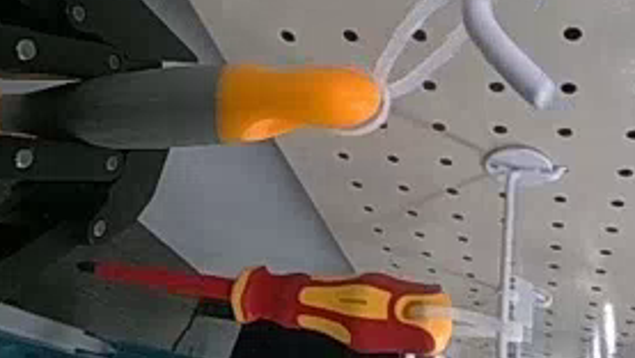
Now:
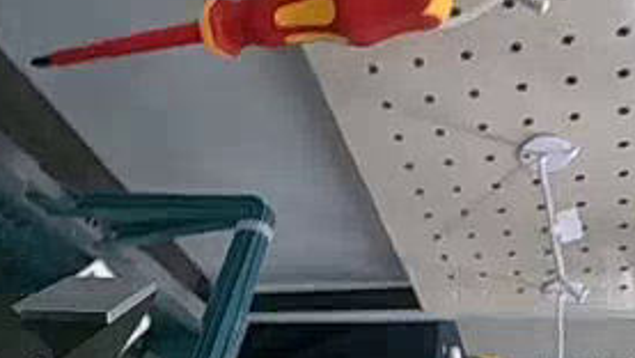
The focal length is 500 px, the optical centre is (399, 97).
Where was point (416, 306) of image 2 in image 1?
hidden
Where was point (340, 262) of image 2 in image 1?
hidden
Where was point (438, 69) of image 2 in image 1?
[437, 241]
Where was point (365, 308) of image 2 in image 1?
hidden
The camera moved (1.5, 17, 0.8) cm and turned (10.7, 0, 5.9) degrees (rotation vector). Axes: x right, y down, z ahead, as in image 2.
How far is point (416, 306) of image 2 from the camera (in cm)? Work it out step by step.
In image 1: hidden, so can't triangulate
Estimated depth ~ 50.3 cm
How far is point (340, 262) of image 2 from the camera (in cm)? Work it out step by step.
In image 1: hidden, so can't triangulate
Estimated depth ~ 51.0 cm
